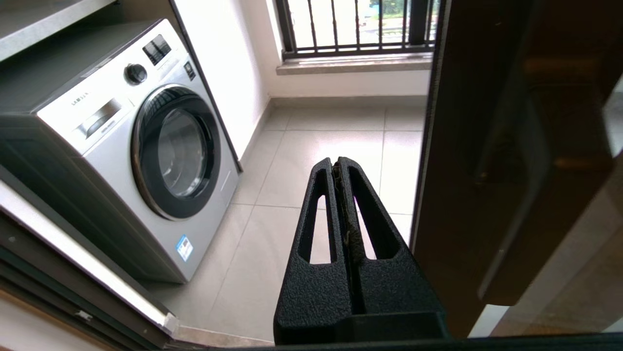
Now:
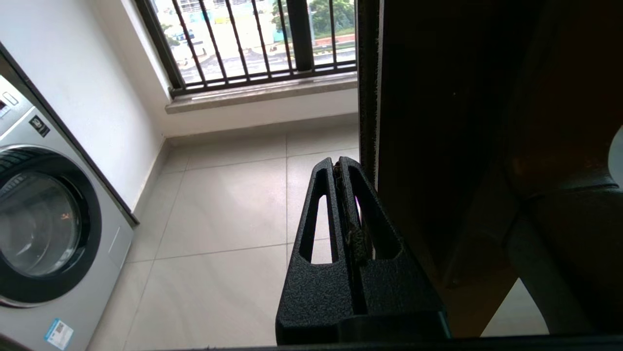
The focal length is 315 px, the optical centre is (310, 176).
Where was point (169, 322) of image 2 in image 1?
[264, 260]
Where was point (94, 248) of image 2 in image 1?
[214, 183]
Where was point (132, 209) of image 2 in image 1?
[239, 158]
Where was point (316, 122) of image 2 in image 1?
[419, 100]
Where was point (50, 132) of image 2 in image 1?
[195, 77]
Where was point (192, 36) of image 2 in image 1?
[312, 1]
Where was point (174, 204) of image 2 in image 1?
[274, 159]
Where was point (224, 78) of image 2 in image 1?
[335, 45]
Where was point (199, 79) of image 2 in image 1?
[312, 44]
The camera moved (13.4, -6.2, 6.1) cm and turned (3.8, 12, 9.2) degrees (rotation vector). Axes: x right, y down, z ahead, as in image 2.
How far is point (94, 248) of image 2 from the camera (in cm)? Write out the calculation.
Match in image 1: (214, 183)
Lens distortion: small
With the camera's turn undone = (214, 183) rotated by (-3.8, -12, -9.2) degrees = (140, 228)
Parallax in x = 140 - 94 = 46 px
Pixels from centre = 140 - 310 = -170 px
Depth = (focal length * move right - pixels from centre * move ahead) / parallax = (315 * 13.4 - (-170) * 6.1) / 46 = (4221 - (-1037)) / 46 = 5258 / 46 = 114.3 cm
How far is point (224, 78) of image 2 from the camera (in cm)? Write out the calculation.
Match in image 1: (335, 45)
Lens distortion: small
With the camera's turn undone = (335, 45) rotated by (-3.8, -12, -9.2) degrees = (250, 70)
Parallax in x = 250 - 224 = 26 px
Pixels from centre = 250 - 310 = -60 px
Depth = (focal length * move right - pixels from centre * move ahead) / parallax = (315 * 13.4 - (-60) * 6.1) / 26 = (4221 - (-366)) / 26 = 4587 / 26 = 176.4 cm
